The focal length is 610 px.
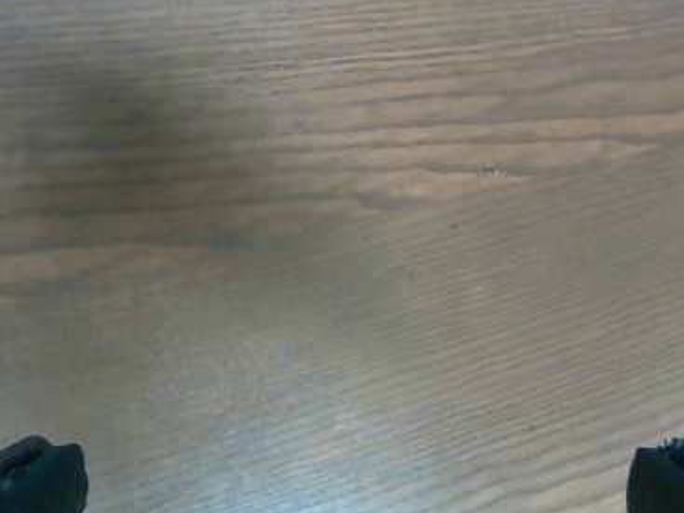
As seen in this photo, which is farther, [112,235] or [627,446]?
[627,446]

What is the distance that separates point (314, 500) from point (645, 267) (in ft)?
0.764

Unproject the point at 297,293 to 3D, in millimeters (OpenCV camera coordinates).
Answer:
(-22, 18, 298)

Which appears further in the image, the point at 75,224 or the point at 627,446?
the point at 627,446

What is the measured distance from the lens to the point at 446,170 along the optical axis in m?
0.337

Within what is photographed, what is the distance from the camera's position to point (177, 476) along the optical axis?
0.863ft

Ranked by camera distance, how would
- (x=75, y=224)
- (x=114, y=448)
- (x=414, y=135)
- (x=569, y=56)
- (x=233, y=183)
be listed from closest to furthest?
(x=114, y=448) → (x=75, y=224) → (x=233, y=183) → (x=414, y=135) → (x=569, y=56)

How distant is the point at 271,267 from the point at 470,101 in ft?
0.514

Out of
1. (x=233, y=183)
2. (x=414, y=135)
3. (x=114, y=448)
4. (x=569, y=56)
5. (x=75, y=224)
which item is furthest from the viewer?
(x=569, y=56)

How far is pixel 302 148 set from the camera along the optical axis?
12.59 inches

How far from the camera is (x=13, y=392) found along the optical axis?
0.257 m

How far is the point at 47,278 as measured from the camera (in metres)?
0.272

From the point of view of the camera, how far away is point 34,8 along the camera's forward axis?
305mm

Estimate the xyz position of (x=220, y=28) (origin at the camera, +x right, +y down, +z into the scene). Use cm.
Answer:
(-6.5, -12.2, 32.7)

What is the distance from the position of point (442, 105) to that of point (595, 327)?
0.153 metres

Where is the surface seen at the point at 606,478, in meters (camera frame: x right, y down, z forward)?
(0.139, 0.116, 0.310)

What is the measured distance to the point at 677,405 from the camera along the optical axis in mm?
332

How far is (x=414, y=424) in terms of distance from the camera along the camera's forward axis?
0.966 feet

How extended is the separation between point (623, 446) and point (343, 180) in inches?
8.13

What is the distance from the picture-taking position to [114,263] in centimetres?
28.1

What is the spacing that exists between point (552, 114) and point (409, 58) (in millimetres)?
95

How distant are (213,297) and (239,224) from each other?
0.126 ft

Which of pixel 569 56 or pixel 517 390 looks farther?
pixel 569 56
